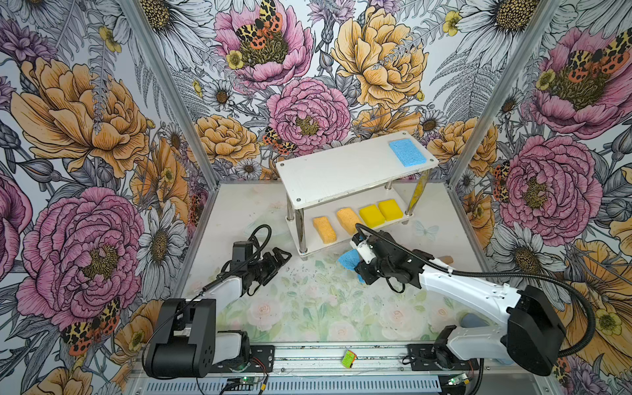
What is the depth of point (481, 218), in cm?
106.6
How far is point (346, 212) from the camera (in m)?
1.01
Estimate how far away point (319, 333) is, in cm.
80.2
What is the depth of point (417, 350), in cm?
76.9
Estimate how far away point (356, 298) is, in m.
0.87
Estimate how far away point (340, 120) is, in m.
1.04
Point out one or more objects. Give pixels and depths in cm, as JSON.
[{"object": "orange sponge", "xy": [322, 224], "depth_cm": 96.5}]
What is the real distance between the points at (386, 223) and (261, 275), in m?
0.53
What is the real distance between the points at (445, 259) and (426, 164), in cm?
38.5
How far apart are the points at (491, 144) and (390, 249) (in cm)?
71.3
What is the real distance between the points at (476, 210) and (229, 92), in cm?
113.4
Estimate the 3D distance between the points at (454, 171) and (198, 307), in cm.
121.1
